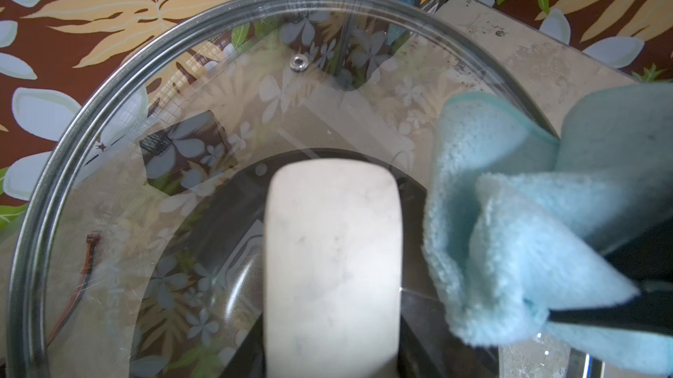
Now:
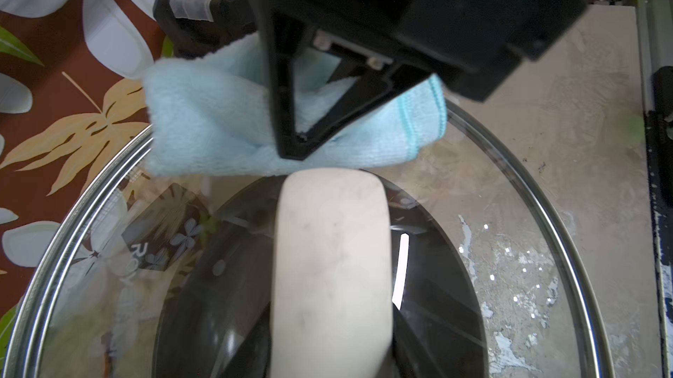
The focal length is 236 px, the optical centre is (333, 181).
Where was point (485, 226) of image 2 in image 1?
hidden
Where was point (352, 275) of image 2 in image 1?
moved
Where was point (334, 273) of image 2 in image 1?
moved
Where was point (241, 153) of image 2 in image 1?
moved
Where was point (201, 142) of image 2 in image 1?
moved
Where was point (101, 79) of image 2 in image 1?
out of view
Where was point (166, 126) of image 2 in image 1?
moved
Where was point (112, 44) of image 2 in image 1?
out of view
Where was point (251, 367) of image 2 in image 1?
on the gripper
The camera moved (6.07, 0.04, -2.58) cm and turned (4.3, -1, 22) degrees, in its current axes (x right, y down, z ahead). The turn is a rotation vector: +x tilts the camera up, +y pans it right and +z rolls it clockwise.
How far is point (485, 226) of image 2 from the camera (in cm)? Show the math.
In image 1: hidden, so can't triangulate
Depth by eye ~ 30.5 cm
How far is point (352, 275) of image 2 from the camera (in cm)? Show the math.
In image 1: it moved, so can't triangulate
Depth by eye ~ 7.3 cm
